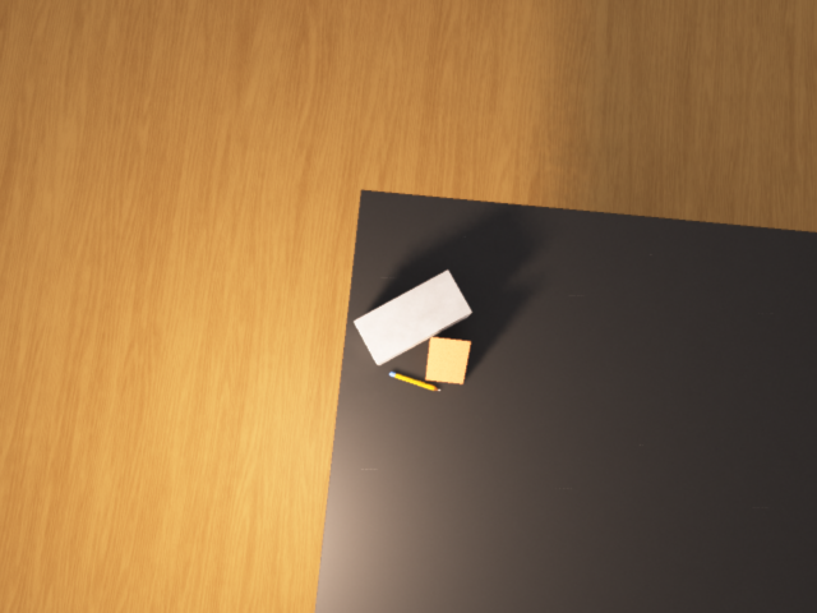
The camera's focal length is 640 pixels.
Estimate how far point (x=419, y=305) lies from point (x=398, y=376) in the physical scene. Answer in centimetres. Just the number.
14.7
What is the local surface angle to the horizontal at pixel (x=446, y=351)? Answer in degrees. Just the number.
46
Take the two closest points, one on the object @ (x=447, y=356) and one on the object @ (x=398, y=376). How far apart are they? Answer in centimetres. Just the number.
0.7
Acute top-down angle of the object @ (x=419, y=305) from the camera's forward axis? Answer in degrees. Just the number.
62
